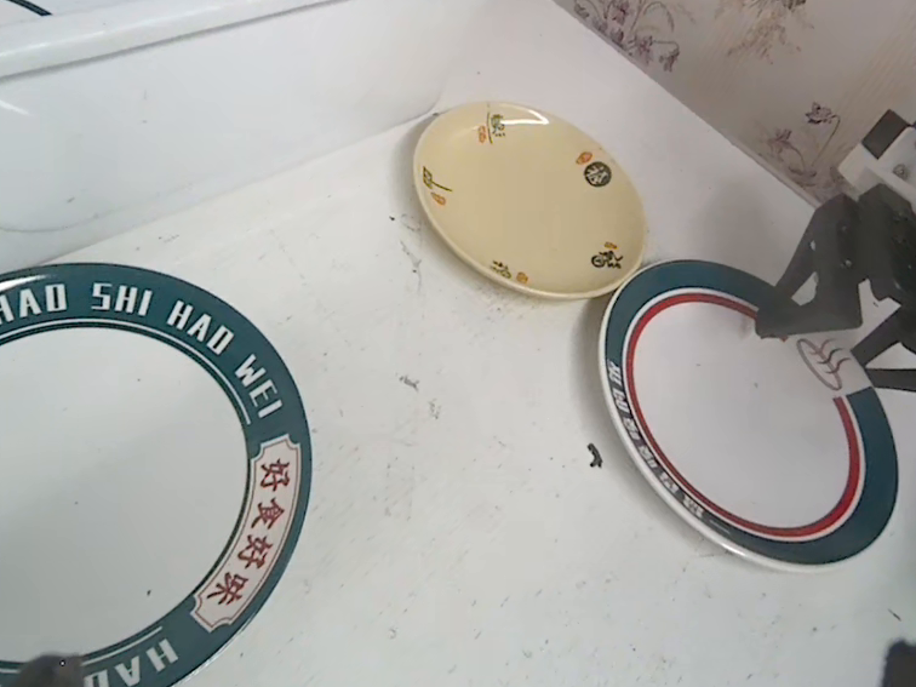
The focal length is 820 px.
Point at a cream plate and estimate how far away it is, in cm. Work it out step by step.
Location: (533, 206)
Edge pixels: (430, 122), (626, 276)
Size in pixels = √((626 − 430)² + (276 − 122)²) = 249 px
Actual size ≈ 15.2 cm
Depth = focal length × actual size ÷ size in pixels = 820 × 15.2 ÷ 249 = 50.1 cm
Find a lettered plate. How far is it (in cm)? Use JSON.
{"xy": [49, 474], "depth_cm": 32.2}
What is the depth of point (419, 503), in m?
0.368
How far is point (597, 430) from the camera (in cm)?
42.3
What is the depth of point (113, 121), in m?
0.334
